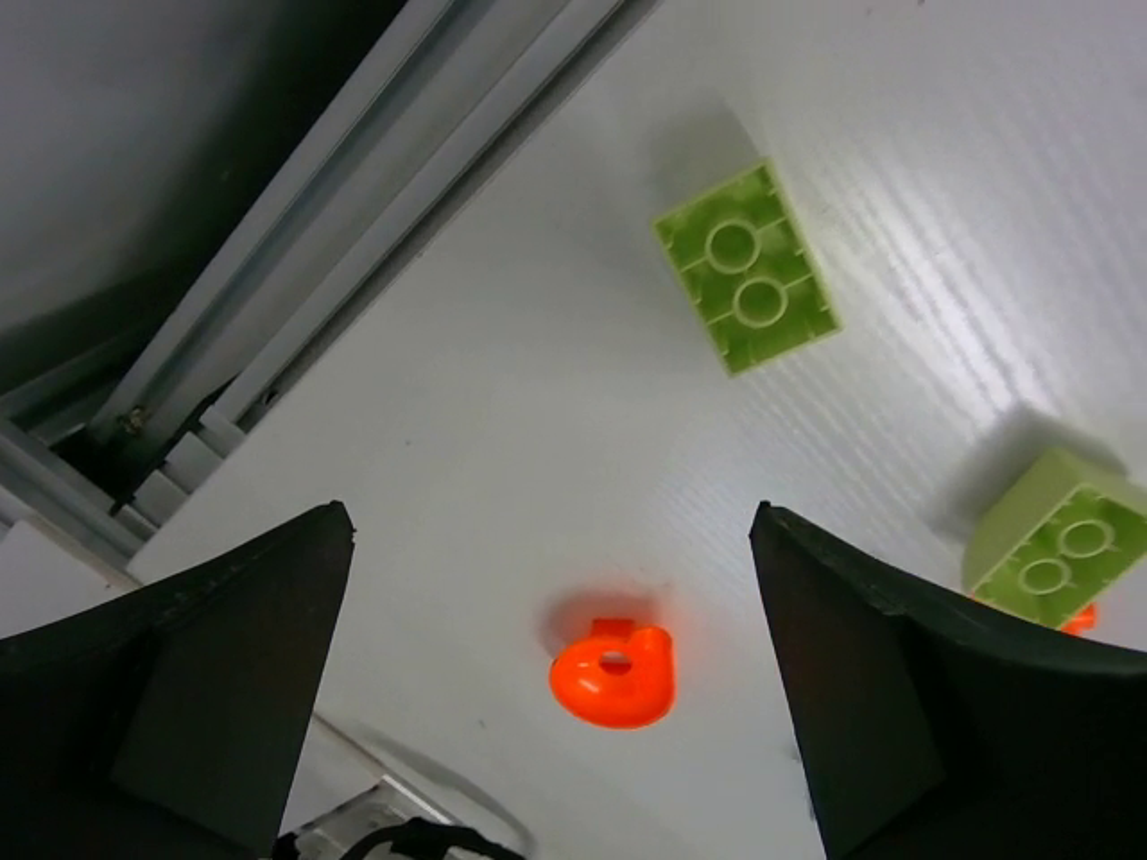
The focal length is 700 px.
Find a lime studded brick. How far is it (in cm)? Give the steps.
Location: (735, 249)
Endpoints: (709, 193), (783, 351)
Apparent size = sqrt((783 - 709)^2 + (351 - 193)^2) = 174 px
Actual size ≈ 4.4 cm
Distance from the camera = focal length * actual size / apparent size = 700 * 4.4 / 174 = 17.7 cm
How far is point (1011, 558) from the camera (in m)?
0.204
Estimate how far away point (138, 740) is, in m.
0.078
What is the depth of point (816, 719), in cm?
11.0
